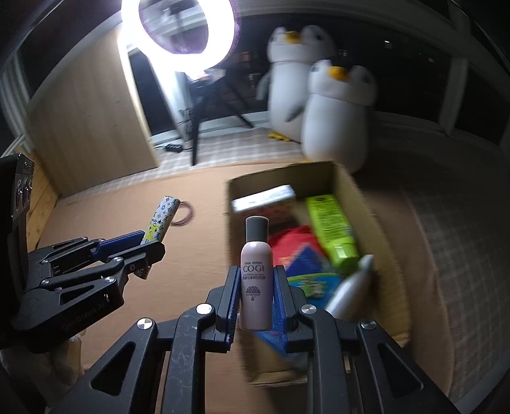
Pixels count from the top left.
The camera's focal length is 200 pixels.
Operator: Which would need the larger protective sleeve, the grey cap at (x=257, y=224) or the green tube?
Robot: The green tube
Operator: For a close-range photo scan at the same distance, which of the grey cap at (x=257, y=224) or the green tube would take fewer shots to cover completely?
Robot: The grey cap
Operator: Under the rule 'ignore the grey cap at (x=257, y=224) unless it is the farther of it and the green tube from the lens', is the grey cap at (x=257, y=224) ignored?
Robot: Yes
Operator: When painting this scene from back to front, would the white bottle at (x=257, y=253) be painted after the green tube?
Robot: Yes
Operator: Pulling the cardboard box at (x=385, y=305) toward the side edge of the photo it's closest to: left or right?
Robot: Right
